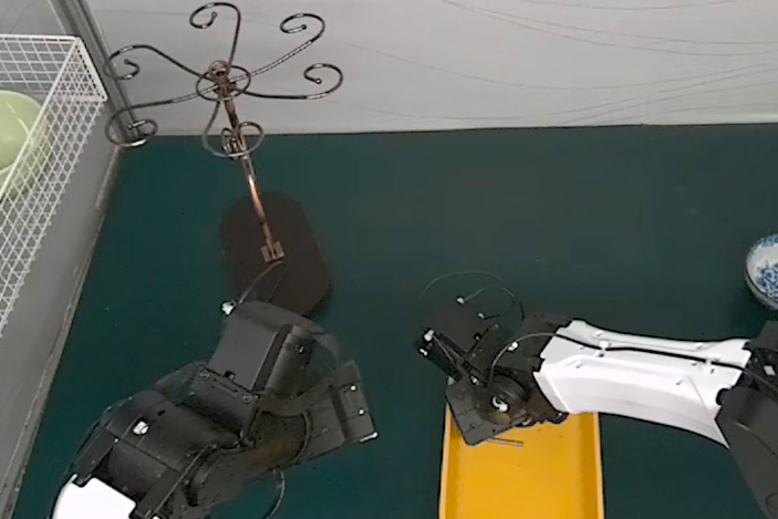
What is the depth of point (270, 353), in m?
0.55
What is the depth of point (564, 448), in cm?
91.4
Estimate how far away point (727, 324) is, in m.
1.10
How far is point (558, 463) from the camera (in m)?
0.91
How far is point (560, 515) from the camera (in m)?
0.87
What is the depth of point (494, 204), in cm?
117.5
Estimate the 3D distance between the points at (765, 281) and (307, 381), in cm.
64.6
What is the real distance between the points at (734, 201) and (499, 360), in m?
0.60
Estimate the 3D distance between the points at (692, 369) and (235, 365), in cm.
31.7
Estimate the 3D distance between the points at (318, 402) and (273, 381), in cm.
10.5
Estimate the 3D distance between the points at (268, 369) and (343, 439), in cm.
13.1
